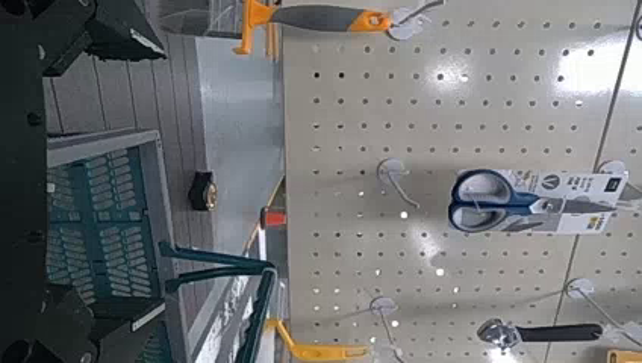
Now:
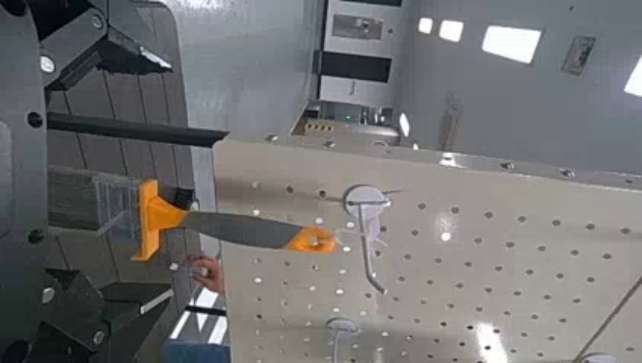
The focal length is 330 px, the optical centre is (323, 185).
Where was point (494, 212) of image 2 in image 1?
[500, 21]
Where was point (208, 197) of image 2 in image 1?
hidden
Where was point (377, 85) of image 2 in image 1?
hidden
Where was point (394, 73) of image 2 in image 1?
hidden
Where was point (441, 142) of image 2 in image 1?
hidden
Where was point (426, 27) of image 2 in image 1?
hidden
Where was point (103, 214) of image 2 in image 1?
[215, 6]
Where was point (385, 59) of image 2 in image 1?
hidden
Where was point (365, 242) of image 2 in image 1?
[415, 12]
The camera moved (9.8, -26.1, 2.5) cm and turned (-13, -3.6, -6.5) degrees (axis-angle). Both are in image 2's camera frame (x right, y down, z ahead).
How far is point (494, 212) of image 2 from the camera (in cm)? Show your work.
In image 1: (500, 21)
Lens distortion: small
With the camera's turn undone = (500, 21) rotated by (13, 3.6, 6.5) degrees = (584, -68)
Shift in y = -68 - 212 = -280 px
Pixels from centre = -68 - 185 = -253 px
Depth = (focal length * move down - pixels from centre * move ahead) / shift = (330 * (-26.1) - (-253) * 2.5) / (-280) = (-8613 - (-632.5)) / (-280) = -7980.5 / (-280) = 28.5 cm
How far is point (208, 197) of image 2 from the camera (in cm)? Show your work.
In image 1: hidden, so can't triangulate
Depth ≈ 280.7 cm
